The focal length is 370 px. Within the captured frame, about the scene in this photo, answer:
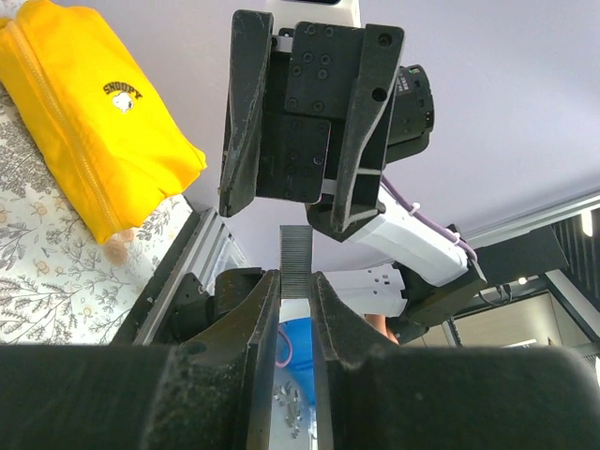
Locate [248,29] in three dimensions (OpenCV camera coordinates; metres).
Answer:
(-0.028, -0.105, 0.190)

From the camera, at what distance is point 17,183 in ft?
1.272

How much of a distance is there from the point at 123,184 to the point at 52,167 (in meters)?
0.080

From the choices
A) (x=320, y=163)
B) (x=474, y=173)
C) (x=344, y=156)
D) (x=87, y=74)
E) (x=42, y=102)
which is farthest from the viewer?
(x=474, y=173)

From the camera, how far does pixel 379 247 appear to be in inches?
15.92

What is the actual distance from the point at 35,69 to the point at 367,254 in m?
0.687

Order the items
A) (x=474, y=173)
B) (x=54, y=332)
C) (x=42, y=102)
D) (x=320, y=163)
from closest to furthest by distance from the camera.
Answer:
(x=320, y=163), (x=54, y=332), (x=42, y=102), (x=474, y=173)

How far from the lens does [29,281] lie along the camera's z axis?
1.183 ft

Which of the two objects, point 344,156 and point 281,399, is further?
point 281,399

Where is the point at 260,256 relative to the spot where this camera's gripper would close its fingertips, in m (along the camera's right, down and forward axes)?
(-0.096, 0.044, 0.718)

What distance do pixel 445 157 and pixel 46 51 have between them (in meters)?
0.640

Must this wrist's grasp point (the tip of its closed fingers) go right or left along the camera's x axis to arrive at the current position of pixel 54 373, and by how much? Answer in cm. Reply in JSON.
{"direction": "left", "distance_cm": 1.8}

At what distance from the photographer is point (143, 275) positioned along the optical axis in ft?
1.699

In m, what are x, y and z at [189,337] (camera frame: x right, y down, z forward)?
(-0.158, 0.151, 0.512)

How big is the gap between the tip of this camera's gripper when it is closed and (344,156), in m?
0.058

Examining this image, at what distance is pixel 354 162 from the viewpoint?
161 mm

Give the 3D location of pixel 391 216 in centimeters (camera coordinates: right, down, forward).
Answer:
(9.1, -1.4, 37.3)

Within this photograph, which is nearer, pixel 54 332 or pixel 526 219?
pixel 54 332

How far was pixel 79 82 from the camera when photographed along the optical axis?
0.416 m

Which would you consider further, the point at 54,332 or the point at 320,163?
the point at 54,332

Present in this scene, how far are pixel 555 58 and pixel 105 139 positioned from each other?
709 mm

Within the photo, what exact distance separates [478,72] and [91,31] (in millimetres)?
594

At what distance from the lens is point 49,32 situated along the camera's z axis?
40.0 centimetres

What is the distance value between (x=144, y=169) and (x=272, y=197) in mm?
355

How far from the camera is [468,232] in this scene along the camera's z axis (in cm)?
78.9

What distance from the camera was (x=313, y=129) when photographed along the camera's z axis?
0.210 metres

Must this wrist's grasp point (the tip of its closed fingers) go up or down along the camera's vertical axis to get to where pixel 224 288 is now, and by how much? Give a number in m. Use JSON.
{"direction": "down", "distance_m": 0.059}
